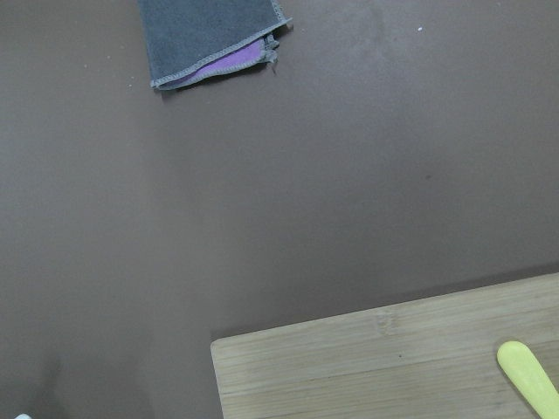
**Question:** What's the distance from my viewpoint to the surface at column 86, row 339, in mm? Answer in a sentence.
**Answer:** Relative to the camera, the surface at column 86, row 339 sits at a depth of 380mm.

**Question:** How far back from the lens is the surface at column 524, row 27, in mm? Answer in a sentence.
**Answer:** The camera is separated from the surface at column 524, row 27 by 315mm.

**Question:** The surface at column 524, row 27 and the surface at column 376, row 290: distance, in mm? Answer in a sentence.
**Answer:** A straight line from the surface at column 524, row 27 to the surface at column 376, row 290 would be 237mm long.

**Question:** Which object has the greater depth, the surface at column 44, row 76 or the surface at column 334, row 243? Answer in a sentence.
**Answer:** Comparing the surface at column 334, row 243 and the surface at column 44, row 76, the more distant object is the surface at column 44, row 76.

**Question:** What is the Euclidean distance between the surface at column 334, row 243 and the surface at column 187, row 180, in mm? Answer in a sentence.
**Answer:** The Euclidean distance from the surface at column 334, row 243 to the surface at column 187, row 180 measures 146mm.

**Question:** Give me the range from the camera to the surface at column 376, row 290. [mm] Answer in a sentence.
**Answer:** Seen from the camera, the surface at column 376, row 290 lies at a depth of 323mm.

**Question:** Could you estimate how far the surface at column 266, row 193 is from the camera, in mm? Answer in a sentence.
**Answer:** The estimated depth of the surface at column 266, row 193 from the camera is 352mm.

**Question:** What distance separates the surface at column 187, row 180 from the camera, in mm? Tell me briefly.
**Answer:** The surface at column 187, row 180 sits 370mm from the camera.

